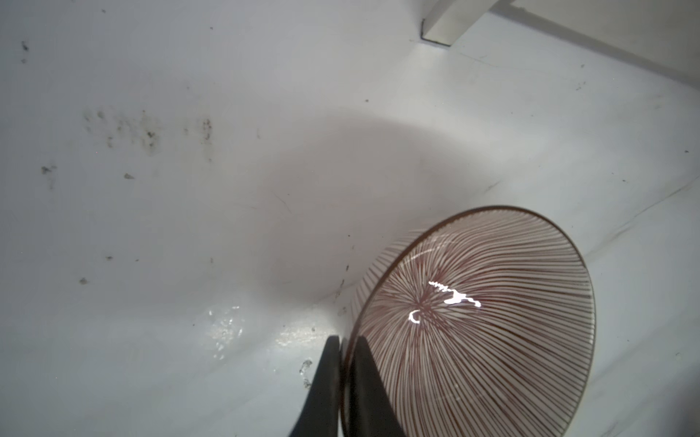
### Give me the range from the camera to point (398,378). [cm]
Point (398,378) sits about 12.7 cm away.

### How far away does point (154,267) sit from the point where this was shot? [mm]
Estimated at 119 mm.

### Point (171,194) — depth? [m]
About 0.119 m.

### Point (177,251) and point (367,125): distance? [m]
Close to 0.115 m.

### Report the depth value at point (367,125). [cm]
Somewhere near 13.7 cm.

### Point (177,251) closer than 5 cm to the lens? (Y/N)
N

